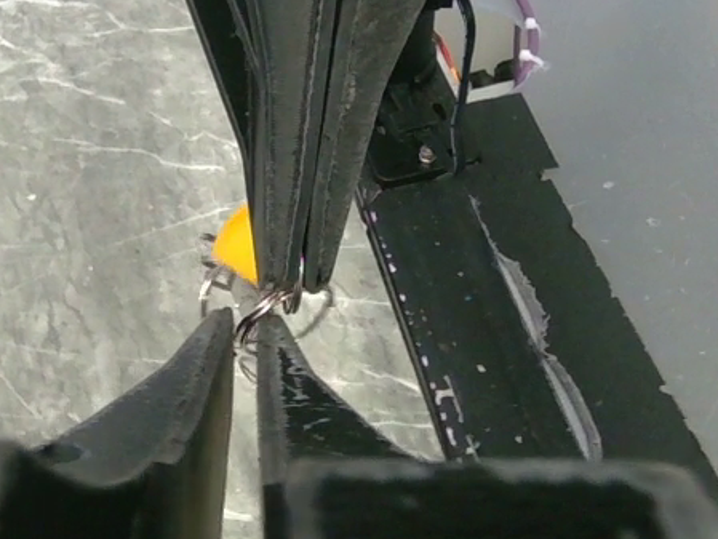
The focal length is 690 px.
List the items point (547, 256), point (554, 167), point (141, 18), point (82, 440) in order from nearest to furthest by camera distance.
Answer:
point (82, 440)
point (547, 256)
point (554, 167)
point (141, 18)

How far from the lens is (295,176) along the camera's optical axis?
0.382 feet

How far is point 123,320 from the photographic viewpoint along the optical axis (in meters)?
0.404

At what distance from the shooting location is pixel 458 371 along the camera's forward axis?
15.17 inches

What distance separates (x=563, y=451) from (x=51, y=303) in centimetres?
30.4

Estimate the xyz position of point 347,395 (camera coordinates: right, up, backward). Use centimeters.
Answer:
(-0.7, -6.8, -38.1)

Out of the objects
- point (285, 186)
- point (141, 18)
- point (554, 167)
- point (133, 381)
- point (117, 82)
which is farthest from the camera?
point (141, 18)

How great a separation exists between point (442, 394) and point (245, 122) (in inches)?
10.64

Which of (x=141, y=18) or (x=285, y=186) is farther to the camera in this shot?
(x=141, y=18)

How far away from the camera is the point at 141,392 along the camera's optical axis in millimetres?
95

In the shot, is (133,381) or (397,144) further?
(397,144)

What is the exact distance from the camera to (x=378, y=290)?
0.413 metres

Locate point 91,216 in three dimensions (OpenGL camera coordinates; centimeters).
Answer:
(-17.8, 3.5, -44.3)

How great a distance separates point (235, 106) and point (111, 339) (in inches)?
11.80

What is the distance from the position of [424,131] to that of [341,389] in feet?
0.582

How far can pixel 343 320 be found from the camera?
402 millimetres

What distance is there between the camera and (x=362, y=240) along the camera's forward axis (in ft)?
1.410

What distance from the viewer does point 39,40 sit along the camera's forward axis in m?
0.530

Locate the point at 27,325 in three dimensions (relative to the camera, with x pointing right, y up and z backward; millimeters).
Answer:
(-203, -35, -404)

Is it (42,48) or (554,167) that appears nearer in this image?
(554,167)

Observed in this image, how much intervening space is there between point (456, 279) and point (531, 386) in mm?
73

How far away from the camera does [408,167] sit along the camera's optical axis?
44.5cm

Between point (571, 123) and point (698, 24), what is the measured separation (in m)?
0.133
